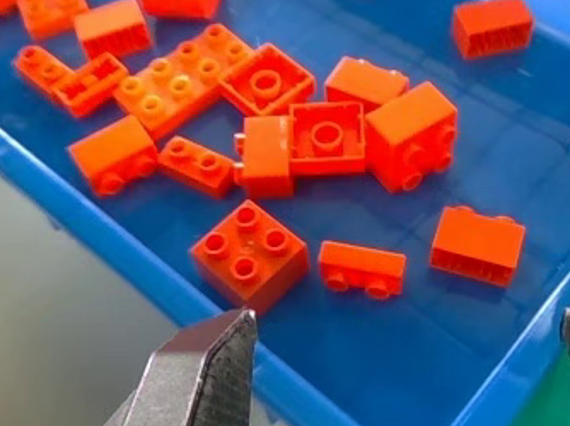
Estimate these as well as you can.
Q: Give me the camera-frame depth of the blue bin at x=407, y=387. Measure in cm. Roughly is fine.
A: 22 cm
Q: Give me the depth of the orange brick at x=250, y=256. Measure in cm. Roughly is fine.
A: 23 cm
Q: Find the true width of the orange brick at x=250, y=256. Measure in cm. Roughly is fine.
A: 3 cm
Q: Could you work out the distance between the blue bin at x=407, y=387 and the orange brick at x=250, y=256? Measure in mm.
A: 68 mm
